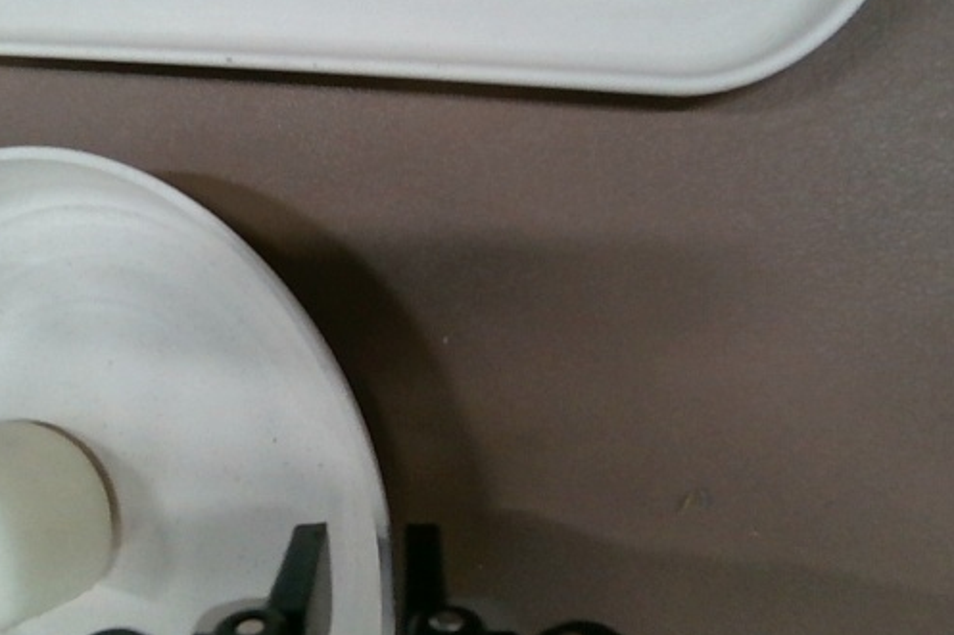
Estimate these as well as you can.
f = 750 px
(1) How far past the fingertips, in the pointing direction, is the plate near [48, 284]? Measure in cm. Round it. Number only.
Solution: 5
(2) Estimate the left/right move needed to align the gripper with the plate near [48, 284]. Measure in cm. Round it. Number only. Use signs: + is right.
Solution: -9
(3) In the wrist-mounted camera's frame, is an up or a down shift needed to point at the plate near [48, 284]?
Solution: up
